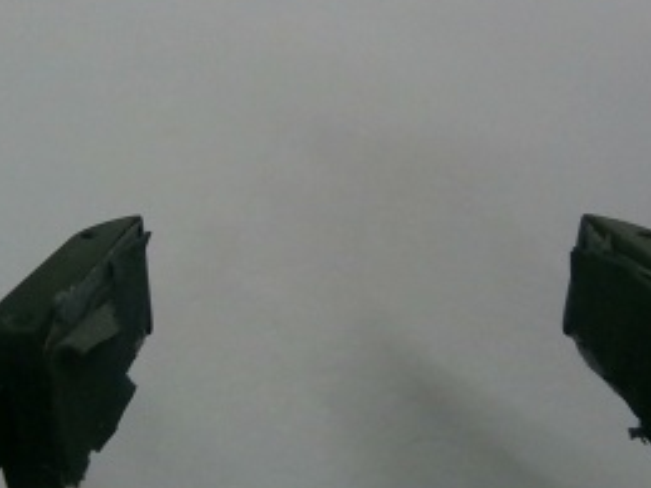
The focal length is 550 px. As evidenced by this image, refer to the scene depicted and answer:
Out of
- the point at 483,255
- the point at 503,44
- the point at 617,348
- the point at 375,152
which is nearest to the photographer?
the point at 617,348

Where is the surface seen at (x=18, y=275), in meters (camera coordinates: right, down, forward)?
(-0.092, 0.009, 0.160)

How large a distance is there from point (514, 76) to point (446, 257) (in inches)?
3.21

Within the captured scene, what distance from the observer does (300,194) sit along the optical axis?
0.171 m

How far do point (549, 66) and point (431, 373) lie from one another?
126 mm

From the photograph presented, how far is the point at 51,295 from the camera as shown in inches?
2.80

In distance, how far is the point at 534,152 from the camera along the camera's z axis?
0.583 feet

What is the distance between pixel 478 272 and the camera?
15.5 centimetres

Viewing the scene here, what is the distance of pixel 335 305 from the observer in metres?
0.151

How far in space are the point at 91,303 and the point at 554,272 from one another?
4.88 inches

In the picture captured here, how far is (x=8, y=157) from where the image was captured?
18.4 centimetres

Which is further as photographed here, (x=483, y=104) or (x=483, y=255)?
(x=483, y=104)

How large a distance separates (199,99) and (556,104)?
125mm

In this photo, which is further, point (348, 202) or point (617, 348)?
point (348, 202)

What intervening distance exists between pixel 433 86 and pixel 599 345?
0.126 meters

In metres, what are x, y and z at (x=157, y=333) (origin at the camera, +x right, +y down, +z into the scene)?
(-0.046, 0.024, 0.148)

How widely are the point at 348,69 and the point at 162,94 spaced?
6.9 centimetres

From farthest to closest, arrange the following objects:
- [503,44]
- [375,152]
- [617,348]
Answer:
1. [503,44]
2. [375,152]
3. [617,348]

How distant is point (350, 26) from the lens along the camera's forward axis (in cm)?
21.4

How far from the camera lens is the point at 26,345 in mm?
64

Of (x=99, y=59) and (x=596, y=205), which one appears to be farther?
(x=99, y=59)

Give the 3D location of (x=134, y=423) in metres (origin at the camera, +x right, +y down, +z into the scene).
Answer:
(-0.048, 0.045, 0.136)

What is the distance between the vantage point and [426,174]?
0.174 metres
